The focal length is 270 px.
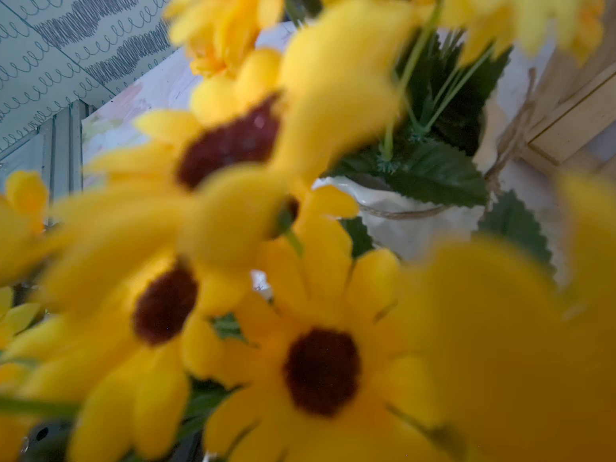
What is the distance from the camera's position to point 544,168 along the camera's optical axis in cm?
15.2

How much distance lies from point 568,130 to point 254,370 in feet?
0.681

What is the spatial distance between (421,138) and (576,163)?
107 mm

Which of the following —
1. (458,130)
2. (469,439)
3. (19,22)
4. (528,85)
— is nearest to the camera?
(469,439)

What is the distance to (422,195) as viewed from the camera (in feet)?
0.333

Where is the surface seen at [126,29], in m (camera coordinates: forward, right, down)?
(0.372, -0.242, -0.253)

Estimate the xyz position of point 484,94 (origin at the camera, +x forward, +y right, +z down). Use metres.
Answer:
(0.107, 0.075, -0.054)

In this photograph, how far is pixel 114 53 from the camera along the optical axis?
0.388 meters

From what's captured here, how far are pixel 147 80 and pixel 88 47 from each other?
87mm

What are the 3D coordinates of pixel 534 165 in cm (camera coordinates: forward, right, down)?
(15.7, 14.3, -3.9)

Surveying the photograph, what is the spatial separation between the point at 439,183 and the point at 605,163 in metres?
0.122

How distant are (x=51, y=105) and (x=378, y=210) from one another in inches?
20.51

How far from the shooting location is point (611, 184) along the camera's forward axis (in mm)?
130

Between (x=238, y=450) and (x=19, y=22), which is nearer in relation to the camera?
(x=238, y=450)

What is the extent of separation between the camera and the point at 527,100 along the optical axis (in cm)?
9.4

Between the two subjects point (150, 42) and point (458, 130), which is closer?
point (458, 130)

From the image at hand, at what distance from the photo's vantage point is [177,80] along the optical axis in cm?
34.8

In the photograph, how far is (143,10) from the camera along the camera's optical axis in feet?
1.195

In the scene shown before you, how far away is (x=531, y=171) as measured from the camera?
0.164m

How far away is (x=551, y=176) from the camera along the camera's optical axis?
150 millimetres

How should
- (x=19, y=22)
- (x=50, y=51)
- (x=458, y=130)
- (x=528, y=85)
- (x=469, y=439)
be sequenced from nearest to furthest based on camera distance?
1. (x=469, y=439)
2. (x=528, y=85)
3. (x=458, y=130)
4. (x=19, y=22)
5. (x=50, y=51)

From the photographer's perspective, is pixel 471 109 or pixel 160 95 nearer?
pixel 471 109
